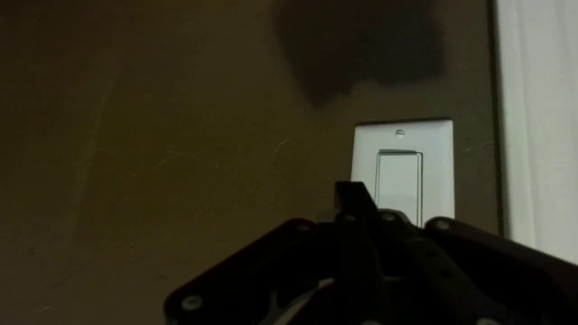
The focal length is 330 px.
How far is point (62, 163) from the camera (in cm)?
42.8
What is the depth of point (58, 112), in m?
0.472
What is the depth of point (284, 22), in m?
0.347
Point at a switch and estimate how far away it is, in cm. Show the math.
Position in the image: (398, 175)
Edges: (376, 187), (421, 188)
Apparent size = √((421 − 376)² + (188 − 187)²) = 45 px
Actual size ≈ 3.1 cm
Distance from the camera = focal length × actual size / apparent size = 330 × 3.1 / 45 = 22.7 cm
